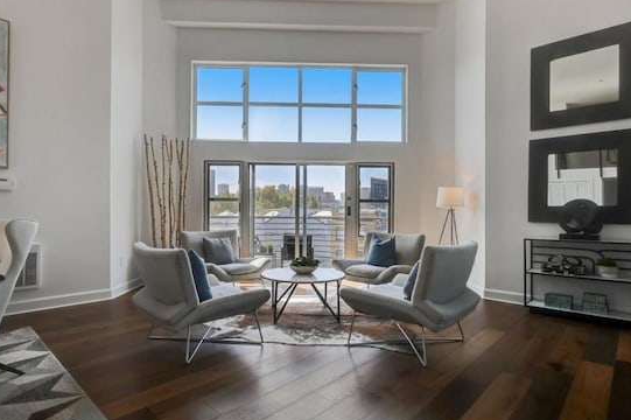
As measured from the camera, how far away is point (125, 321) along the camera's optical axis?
11.1 ft

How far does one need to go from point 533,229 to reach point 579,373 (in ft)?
7.24

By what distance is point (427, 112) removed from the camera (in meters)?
5.89

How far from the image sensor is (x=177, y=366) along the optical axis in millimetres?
2444

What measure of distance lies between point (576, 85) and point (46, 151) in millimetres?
5850

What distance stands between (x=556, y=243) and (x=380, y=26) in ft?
13.3

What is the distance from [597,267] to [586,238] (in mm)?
334

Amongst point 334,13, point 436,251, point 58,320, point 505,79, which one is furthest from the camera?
point 334,13

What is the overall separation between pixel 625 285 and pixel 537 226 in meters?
0.97

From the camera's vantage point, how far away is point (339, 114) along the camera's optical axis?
6109mm

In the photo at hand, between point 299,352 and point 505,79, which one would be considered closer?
point 299,352

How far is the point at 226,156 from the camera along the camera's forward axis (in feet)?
19.2

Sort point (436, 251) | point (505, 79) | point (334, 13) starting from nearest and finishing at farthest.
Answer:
point (436, 251)
point (505, 79)
point (334, 13)

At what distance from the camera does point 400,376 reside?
2361 millimetres

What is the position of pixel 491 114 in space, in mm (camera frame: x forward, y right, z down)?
(4624, 2240, -1210)

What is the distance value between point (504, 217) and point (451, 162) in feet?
4.52

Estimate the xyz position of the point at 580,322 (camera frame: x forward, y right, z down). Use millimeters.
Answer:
(3633, 2666, 1137)

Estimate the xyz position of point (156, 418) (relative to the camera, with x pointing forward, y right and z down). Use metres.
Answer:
(1.82, -0.84, 1.10)

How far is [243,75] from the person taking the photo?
6006mm

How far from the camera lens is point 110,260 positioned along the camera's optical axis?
423 cm

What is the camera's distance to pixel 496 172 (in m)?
4.58

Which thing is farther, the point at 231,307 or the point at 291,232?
the point at 291,232
